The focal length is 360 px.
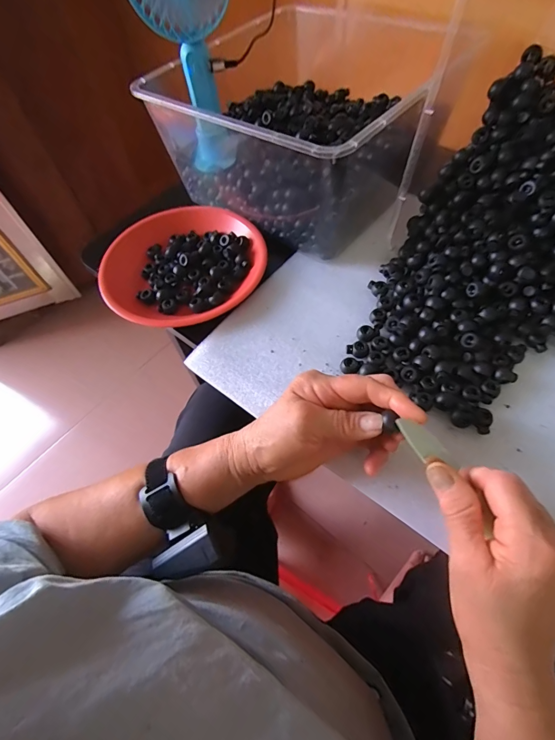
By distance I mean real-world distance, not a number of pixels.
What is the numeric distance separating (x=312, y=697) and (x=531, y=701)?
13.6 cm

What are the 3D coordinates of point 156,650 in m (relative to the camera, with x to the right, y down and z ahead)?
(-0.071, 0.164, 0.213)

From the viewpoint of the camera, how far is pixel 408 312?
374 mm

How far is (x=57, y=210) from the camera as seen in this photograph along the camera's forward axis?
1178 millimetres

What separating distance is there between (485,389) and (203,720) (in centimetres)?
31.6

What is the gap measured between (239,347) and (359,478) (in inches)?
6.88

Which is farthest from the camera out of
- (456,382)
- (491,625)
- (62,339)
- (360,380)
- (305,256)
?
(62,339)

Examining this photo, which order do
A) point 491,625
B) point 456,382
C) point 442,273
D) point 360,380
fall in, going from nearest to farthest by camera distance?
1. point 491,625
2. point 360,380
3. point 456,382
4. point 442,273

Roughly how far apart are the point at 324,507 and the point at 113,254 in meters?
0.851

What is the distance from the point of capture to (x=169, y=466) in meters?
0.320

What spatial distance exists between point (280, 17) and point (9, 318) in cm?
123.2

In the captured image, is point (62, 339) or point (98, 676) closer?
point (98, 676)

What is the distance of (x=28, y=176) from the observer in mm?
1086

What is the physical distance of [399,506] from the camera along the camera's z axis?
29.2 centimetres

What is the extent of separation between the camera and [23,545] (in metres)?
0.286

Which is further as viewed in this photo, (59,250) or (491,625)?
(59,250)

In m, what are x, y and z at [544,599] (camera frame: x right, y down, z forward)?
(0.149, 0.128, 0.204)

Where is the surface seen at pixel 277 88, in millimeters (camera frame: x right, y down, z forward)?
(0, -412, 534)

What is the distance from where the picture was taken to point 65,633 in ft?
0.655

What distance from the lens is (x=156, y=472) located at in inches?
12.51

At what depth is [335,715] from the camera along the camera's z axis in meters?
0.261

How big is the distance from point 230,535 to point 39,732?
1.289 feet

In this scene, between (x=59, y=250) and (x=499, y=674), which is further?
(x=59, y=250)
